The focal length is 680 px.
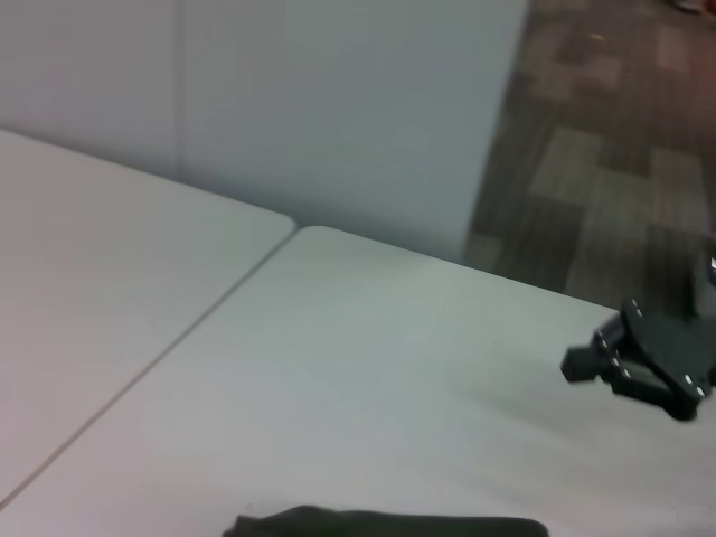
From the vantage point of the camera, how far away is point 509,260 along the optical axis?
2257mm

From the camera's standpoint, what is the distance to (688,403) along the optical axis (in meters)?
0.446

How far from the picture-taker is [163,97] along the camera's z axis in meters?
0.861

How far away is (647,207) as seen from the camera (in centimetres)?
268.8

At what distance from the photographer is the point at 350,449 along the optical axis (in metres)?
0.535

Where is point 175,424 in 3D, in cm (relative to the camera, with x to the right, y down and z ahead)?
(-13.8, 11.9, 53.8)

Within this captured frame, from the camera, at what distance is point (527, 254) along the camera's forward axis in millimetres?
2297

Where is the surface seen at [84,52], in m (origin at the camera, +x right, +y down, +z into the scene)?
(-0.335, -0.278, 0.864)

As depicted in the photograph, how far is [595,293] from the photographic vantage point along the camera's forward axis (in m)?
2.136

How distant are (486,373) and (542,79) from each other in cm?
370.1

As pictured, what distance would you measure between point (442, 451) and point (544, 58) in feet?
14.091

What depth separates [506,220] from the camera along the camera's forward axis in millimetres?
2485

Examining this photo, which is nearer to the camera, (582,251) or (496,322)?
(496,322)

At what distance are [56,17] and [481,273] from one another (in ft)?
1.998

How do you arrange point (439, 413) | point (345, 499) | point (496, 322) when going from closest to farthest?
1. point (345, 499)
2. point (439, 413)
3. point (496, 322)

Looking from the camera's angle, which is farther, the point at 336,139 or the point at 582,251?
the point at 582,251

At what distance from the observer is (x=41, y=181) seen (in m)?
0.855

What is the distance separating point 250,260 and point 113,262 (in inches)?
5.59

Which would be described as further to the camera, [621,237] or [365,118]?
[621,237]

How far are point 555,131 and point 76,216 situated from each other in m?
2.901

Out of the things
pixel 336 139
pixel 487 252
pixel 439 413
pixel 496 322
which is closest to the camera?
pixel 439 413

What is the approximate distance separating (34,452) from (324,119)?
1.563 ft

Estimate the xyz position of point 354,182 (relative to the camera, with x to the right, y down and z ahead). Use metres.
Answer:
(0.004, -0.110, 0.829)
